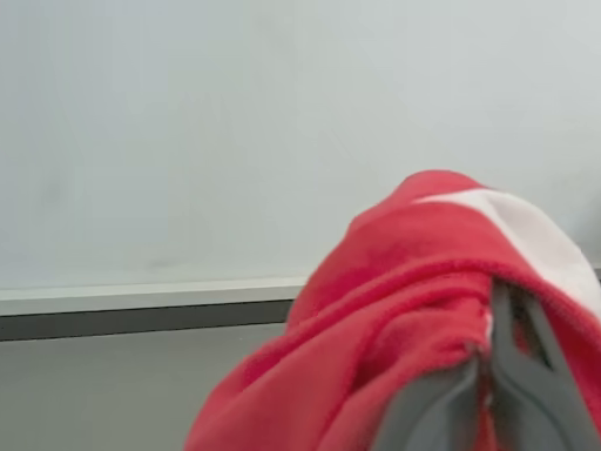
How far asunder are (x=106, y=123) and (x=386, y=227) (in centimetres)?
53.9

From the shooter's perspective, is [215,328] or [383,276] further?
[215,328]

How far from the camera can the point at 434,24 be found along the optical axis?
54.8 centimetres

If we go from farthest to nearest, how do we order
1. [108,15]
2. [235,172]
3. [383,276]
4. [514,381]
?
[235,172] > [108,15] > [383,276] > [514,381]

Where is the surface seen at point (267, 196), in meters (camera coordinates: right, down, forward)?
(-0.033, -0.031, 0.654)

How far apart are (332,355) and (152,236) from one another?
1.990 feet

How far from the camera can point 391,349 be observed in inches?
3.35

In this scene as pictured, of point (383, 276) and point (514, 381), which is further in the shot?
point (383, 276)

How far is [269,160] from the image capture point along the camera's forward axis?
628 millimetres

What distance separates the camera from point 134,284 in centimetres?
71.3

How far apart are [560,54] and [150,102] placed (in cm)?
40.8

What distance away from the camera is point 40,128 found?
601mm

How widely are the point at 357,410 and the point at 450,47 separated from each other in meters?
0.538

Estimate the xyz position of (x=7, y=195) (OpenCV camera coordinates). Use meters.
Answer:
(-0.270, -0.028, 0.641)

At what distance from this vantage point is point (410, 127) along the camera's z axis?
611 mm

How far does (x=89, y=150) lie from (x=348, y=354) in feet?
1.869

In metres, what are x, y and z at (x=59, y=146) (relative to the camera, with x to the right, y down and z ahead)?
(-0.215, -0.073, 0.612)

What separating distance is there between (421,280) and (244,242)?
0.602 metres

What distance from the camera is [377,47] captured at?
0.560m

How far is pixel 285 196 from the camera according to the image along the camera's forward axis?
0.655 meters

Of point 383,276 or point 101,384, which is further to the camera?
point 101,384

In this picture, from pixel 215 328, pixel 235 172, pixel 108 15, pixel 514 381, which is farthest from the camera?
pixel 215 328

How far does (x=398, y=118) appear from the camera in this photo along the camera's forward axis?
604 millimetres
